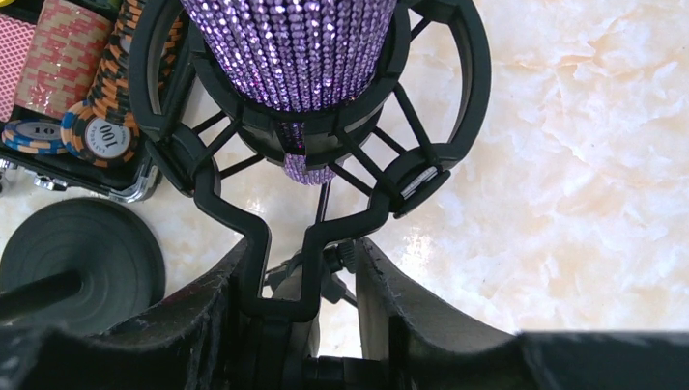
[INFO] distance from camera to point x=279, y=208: 28.7 centimeters.
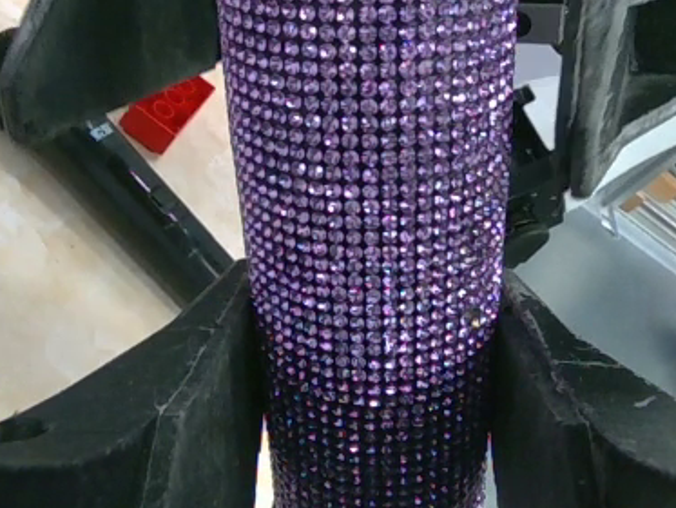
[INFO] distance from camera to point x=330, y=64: 9.0 centimeters.
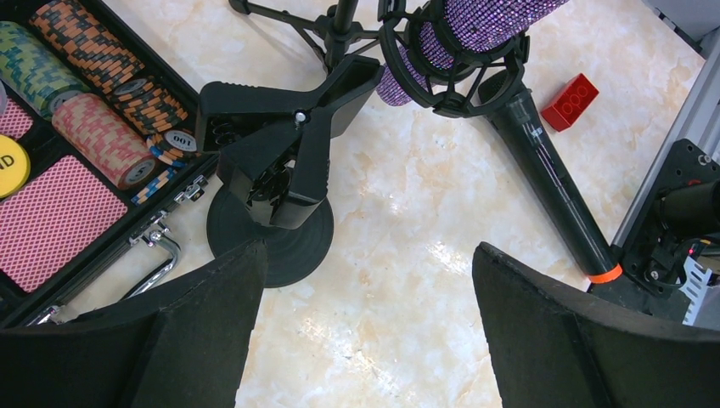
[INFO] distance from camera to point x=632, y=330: 6.4 centimeters.
